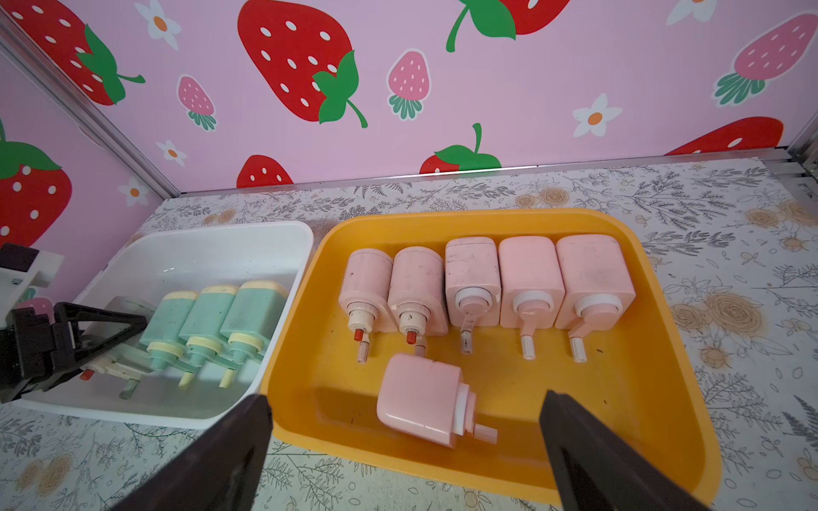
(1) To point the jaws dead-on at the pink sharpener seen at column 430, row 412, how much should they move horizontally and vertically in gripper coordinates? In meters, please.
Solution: right: 0.019, down: 0.114
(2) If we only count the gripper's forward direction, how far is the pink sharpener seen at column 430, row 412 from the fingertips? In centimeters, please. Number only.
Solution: 8.2
